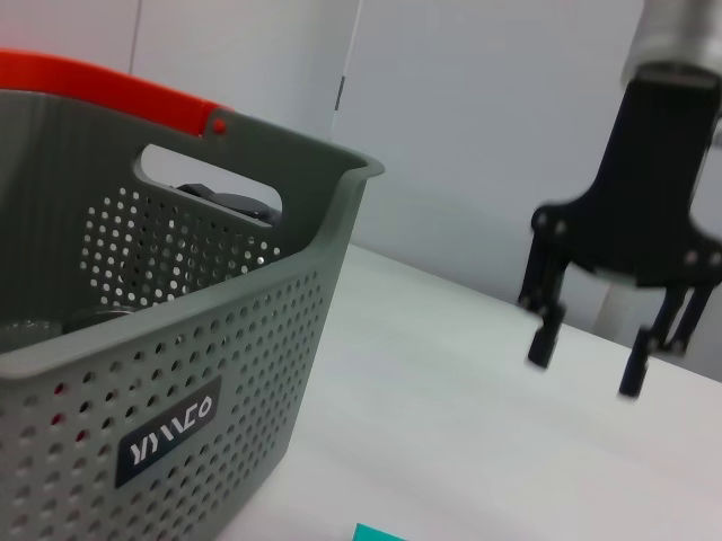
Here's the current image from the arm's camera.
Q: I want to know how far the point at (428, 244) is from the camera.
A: Approximately 91.9 centimetres.
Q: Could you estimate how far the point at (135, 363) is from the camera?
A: Depth: 22.3 centimetres.
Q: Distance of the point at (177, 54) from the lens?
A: The depth is 59.0 centimetres.
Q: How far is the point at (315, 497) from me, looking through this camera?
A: 40.5 centimetres.
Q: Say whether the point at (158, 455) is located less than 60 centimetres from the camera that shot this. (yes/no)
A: yes
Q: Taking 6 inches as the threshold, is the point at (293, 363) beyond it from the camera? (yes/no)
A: yes
